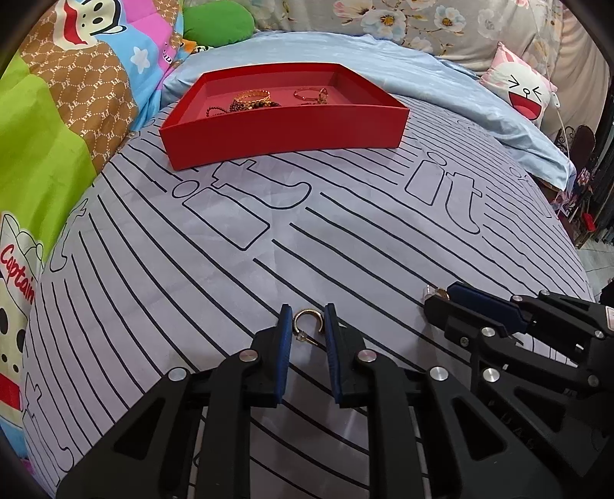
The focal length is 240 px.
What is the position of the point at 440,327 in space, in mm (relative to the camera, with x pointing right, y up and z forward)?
(78, -46, 116)

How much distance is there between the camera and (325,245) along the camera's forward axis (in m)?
0.16

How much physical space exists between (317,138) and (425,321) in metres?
0.18

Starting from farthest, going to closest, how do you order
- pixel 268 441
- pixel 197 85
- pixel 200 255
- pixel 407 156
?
pixel 197 85 > pixel 407 156 > pixel 200 255 > pixel 268 441

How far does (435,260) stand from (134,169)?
308mm

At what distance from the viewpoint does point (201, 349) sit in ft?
0.37

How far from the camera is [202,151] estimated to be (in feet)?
0.62

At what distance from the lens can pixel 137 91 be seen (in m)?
0.26

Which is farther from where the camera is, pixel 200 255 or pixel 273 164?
pixel 273 164

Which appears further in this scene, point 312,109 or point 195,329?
point 312,109

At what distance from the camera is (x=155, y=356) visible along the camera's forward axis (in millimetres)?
108

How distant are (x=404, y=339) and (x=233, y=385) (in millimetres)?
99

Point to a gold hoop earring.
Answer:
(306, 321)

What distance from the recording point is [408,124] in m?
0.28

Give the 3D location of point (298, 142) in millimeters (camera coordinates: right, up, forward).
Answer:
(-8, 102, 208)

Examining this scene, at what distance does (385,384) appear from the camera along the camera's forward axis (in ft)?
0.20

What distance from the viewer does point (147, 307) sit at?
12.4 cm

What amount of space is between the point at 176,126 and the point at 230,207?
0.303 feet
